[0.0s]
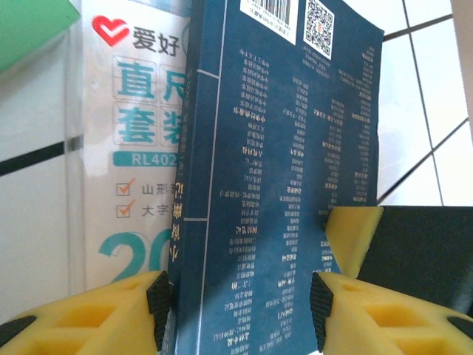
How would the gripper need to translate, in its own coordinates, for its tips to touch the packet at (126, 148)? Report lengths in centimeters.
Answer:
Left by 4.0 centimetres, up by 3.7 centimetres and forward by 2.7 centimetres
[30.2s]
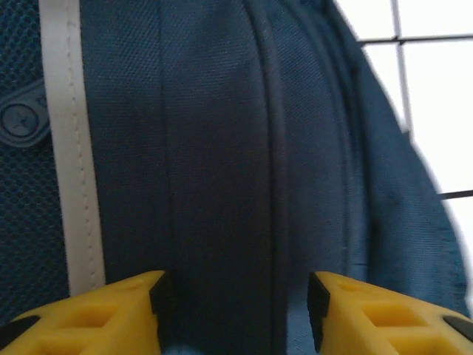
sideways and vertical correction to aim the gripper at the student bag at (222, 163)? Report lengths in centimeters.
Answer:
Left by 0.6 centimetres and up by 3.4 centimetres
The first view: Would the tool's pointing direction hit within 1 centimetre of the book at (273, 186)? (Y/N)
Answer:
N
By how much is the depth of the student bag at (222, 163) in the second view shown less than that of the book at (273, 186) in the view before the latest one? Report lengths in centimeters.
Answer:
2.5 centimetres
